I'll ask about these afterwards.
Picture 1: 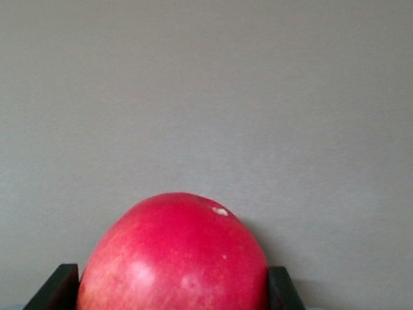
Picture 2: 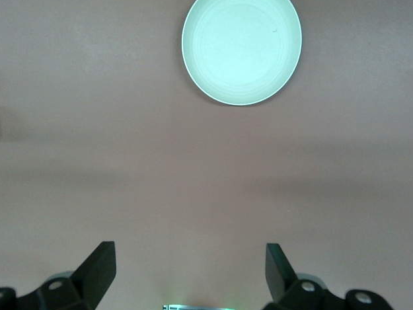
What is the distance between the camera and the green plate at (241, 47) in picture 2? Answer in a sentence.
The camera is separated from the green plate at (241, 47) in picture 2 by 49.8 cm.
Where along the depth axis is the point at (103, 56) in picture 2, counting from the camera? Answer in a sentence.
From where the picture was taken, the point at (103, 56) in picture 2 is about 51.9 cm away.
